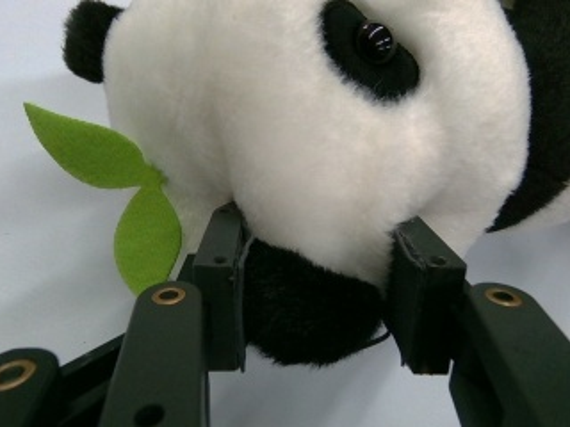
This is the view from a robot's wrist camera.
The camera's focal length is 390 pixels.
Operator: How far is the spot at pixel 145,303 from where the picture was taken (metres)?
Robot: I'd say 0.068 metres.
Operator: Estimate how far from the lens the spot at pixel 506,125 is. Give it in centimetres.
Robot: It's 10.9 centimetres away.
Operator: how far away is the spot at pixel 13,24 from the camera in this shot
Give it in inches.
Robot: I'd say 7.2 inches.
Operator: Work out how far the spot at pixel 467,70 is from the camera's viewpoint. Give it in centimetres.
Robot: Close to 10.4 centimetres.
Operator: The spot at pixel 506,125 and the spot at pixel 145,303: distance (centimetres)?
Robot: Roughly 10.4 centimetres.
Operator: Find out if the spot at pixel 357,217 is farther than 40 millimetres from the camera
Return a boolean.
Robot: True
